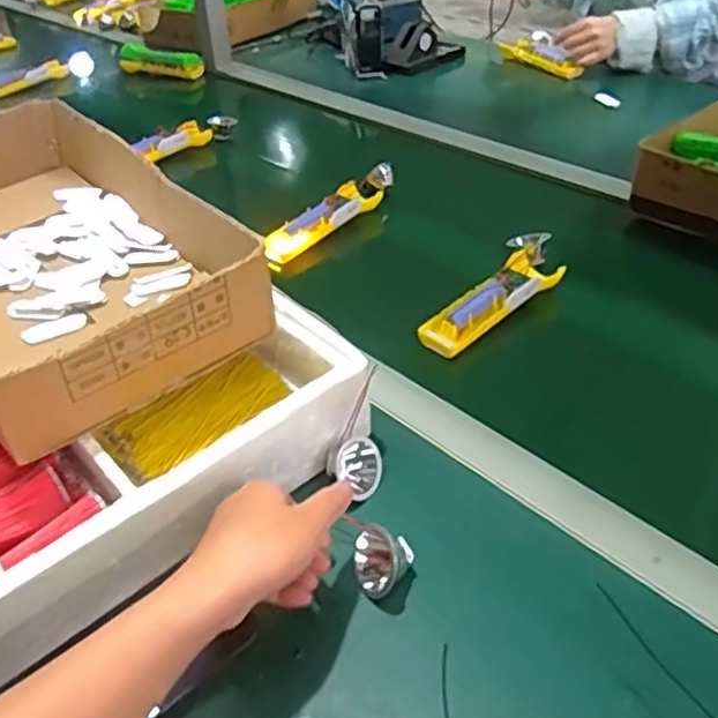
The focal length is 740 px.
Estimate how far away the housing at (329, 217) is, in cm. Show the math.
Endpoints: (265, 257), (393, 174)
Real size ≈ 18.2 cm
Size in pixels = √((393 - 265)² + (257 - 174)²) = 153 px
Depth = focal length · real size / size in pixels = 740 · 18.2 / 153 = 88.0 cm
